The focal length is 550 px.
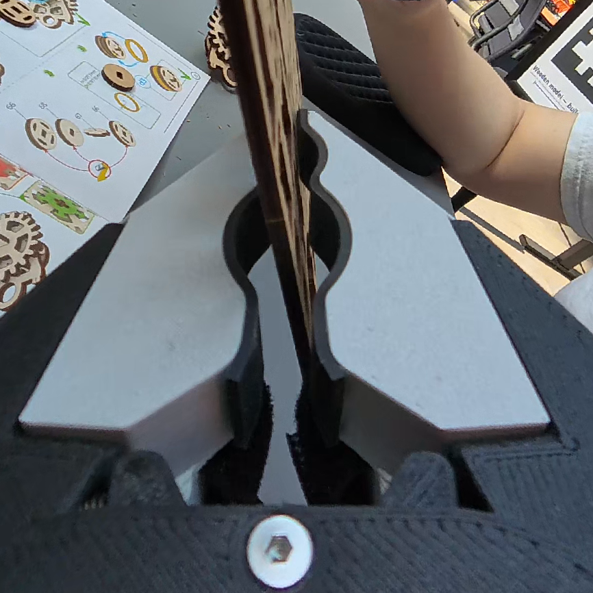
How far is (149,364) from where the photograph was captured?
0.248ft

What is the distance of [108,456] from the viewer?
68mm

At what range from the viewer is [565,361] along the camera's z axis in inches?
2.98

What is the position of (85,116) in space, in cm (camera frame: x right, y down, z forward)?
(-9.9, -8.6, 24.5)

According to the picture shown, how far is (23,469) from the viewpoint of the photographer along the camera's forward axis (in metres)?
0.067

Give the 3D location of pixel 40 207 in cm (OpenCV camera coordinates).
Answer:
(-9.2, -3.5, 19.7)

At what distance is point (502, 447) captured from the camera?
0.068 meters

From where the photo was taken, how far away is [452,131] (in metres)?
0.460

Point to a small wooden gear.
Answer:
[219,40]

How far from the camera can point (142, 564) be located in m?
0.057

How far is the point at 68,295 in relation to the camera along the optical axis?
0.084 m

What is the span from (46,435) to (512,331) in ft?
0.197
